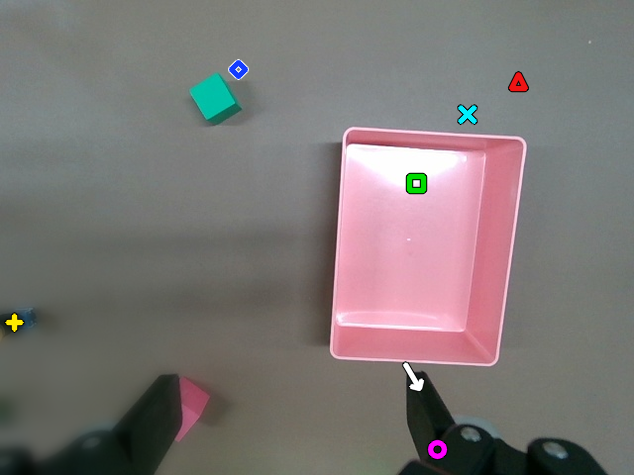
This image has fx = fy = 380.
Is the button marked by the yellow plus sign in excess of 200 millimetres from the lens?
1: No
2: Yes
2
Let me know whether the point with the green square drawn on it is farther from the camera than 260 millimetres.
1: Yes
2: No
1
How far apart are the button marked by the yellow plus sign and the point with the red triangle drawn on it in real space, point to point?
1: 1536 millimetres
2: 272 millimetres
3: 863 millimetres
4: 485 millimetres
3
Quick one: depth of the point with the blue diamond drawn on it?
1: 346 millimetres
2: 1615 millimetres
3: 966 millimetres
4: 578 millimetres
4
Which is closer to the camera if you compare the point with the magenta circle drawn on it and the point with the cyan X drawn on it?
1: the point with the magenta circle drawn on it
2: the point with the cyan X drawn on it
1
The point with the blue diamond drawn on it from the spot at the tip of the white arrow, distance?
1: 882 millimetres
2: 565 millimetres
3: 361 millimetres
2
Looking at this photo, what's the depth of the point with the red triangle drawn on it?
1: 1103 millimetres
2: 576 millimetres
2
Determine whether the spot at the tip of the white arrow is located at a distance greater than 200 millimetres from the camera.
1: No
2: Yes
1
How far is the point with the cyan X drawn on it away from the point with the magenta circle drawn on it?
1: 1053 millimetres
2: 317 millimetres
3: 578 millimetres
3
